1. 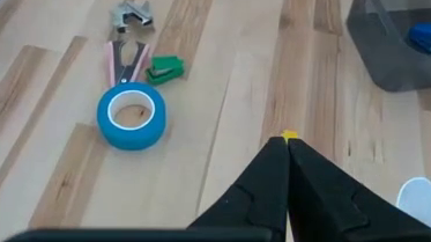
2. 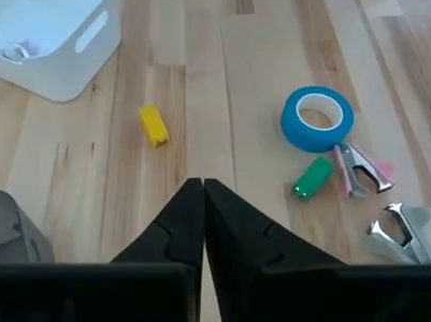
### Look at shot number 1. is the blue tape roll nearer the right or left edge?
left

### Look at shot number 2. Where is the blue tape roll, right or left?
right

